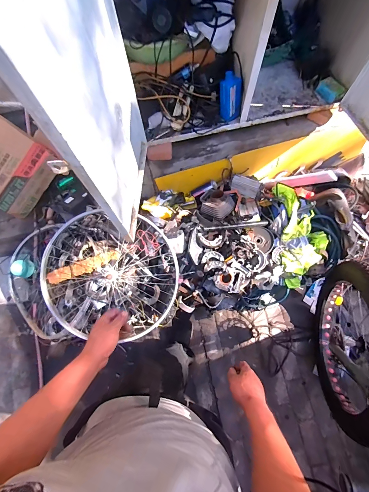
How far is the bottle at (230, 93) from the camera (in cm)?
103.8
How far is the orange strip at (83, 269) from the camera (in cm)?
111.0
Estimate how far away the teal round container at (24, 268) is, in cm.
125.7
